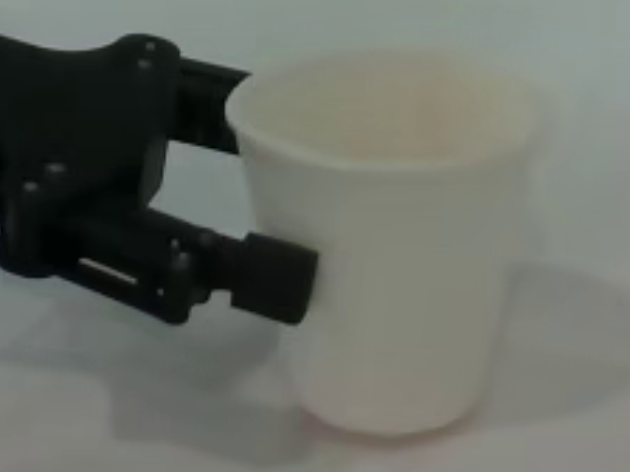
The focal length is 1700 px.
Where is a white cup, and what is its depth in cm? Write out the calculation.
Position in the image: (403, 346)
Endpoints: (372, 52), (457, 418)
Size in the image = sqrt((457 - 372)^2 + (418 - 52)^2) = 376 px
Physical size ≈ 9.7 cm
Depth = focal length * physical size / size in the image = 1700 * 9.7 / 376 = 43.9 cm
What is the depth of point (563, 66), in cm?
59.6
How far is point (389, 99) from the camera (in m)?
0.452
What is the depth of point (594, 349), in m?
0.458
